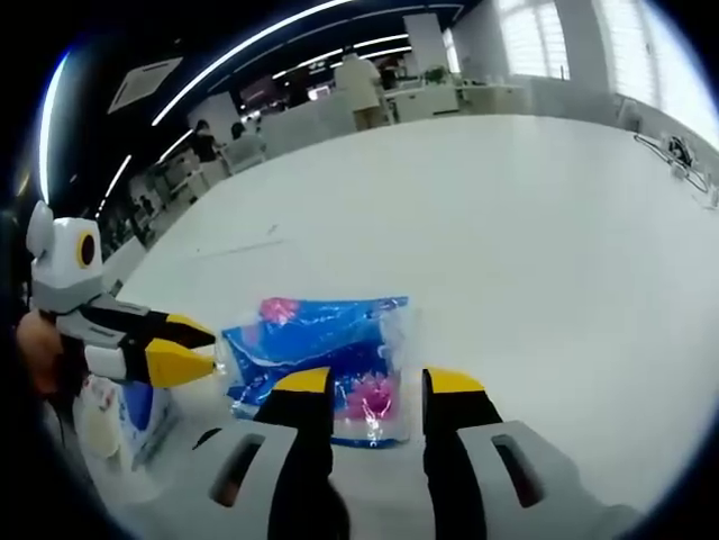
viewer distance to the tissue pack seen at (x=315, y=350)	0.133 metres
nearer of the point at (x=427, y=199) and the point at (x=215, y=314)	The point at (x=215, y=314)
distance from camera to the point at (x=363, y=72)	1.844 metres
depth difference (the point at (x=228, y=87) farther than the point at (x=245, y=204))	2.661 metres
measured depth of the point at (x=253, y=100)	2.507 metres
camera depth of the point at (x=214, y=422)	0.129 metres
